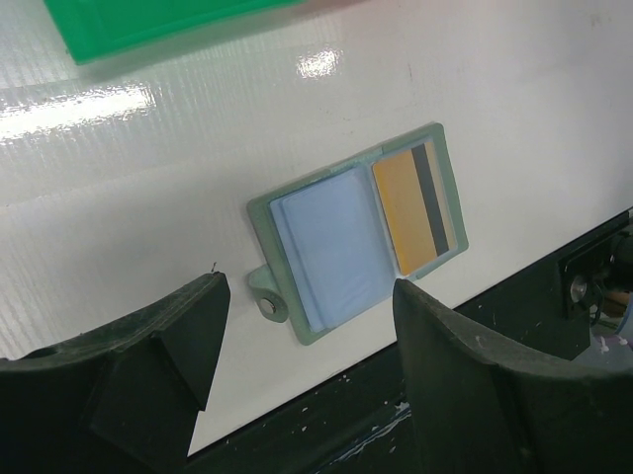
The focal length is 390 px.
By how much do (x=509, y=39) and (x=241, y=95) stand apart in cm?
23.2

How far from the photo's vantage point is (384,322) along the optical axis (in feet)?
0.954

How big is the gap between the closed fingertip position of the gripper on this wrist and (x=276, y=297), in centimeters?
9.8

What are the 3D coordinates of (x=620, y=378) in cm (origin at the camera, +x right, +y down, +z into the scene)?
(3.1, 1.4, 3.8)

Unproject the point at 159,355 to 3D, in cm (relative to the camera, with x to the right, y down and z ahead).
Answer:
(-3.5, 2.7, 9.0)

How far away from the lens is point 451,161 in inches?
11.63

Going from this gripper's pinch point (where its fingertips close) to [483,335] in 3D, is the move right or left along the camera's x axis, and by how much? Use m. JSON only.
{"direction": "right", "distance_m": 0.044}

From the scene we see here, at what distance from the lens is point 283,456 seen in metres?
0.266

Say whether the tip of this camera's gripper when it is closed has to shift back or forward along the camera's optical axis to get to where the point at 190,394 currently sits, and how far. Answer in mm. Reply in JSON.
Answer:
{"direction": "back", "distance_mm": 40}

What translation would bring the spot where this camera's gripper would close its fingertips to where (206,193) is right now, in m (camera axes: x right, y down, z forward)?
(-0.054, -0.042, 0.065)

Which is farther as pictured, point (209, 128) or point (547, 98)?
point (547, 98)

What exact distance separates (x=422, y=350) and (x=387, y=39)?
22.2cm

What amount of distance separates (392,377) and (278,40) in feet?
0.826

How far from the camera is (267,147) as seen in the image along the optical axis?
8.93 inches

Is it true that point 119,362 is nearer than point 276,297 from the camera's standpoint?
Yes

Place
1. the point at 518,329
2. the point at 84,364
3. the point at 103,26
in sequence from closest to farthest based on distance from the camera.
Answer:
the point at 84,364
the point at 103,26
the point at 518,329

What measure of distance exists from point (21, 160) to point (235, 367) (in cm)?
15.7

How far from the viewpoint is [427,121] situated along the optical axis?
279 millimetres

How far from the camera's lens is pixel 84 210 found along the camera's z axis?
0.189 metres

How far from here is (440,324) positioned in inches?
3.68

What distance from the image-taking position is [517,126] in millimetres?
325

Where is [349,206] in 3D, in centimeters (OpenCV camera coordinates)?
(2.4, -2.2, 25.6)

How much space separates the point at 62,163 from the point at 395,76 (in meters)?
0.204

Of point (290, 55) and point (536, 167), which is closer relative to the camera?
point (290, 55)

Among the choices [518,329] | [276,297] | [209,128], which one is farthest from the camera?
[518,329]

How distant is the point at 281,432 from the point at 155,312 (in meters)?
0.196

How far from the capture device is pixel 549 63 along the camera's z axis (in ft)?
1.087
